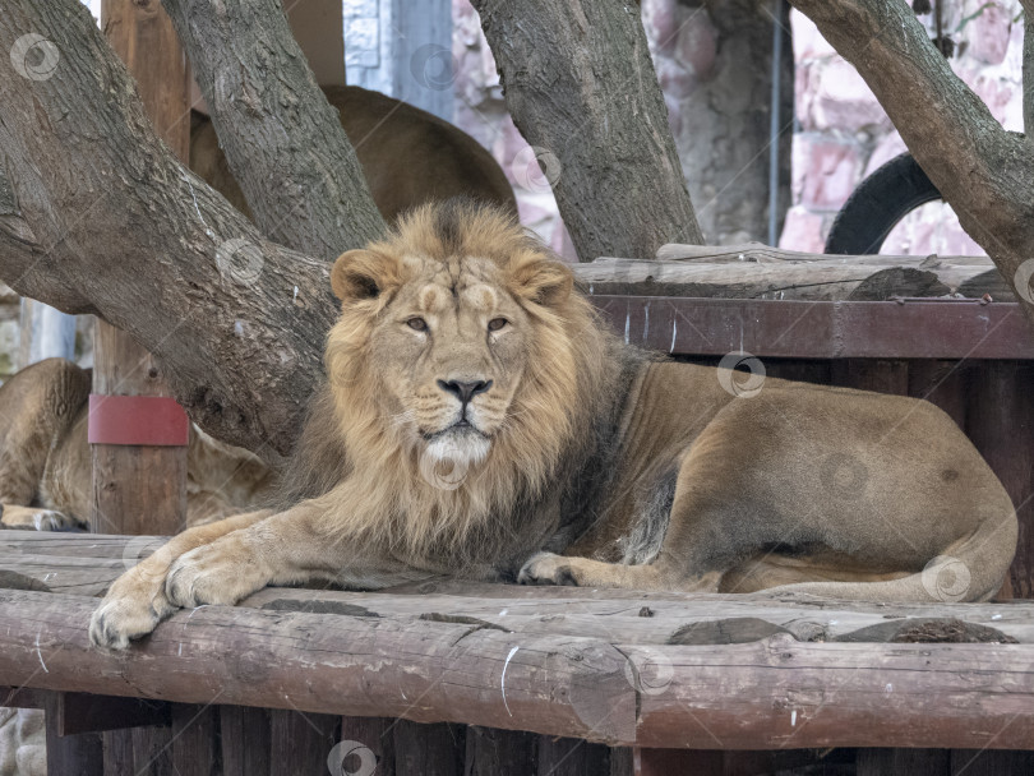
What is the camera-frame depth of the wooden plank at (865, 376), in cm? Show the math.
Edge pixels: (831, 375), (908, 377)
Real size across the line of sight ≈ 24.2 cm
Size in the image = √((908 - 831)² + (377 - 375)²) = 77 px
Focal length ≈ 2680 px
Depth = focal length · real size / size in the image = 2680 · 24.2 / 77 = 842.3 cm
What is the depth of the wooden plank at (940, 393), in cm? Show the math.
Edge pixels: (958, 361), (958, 425)
Real size across the line of sight ≈ 20.1 cm
Size in the image = 425 - 361 = 64 px
Depth = focal length · real size / size in the image = 2680 · 20.1 / 64 = 841.7 cm
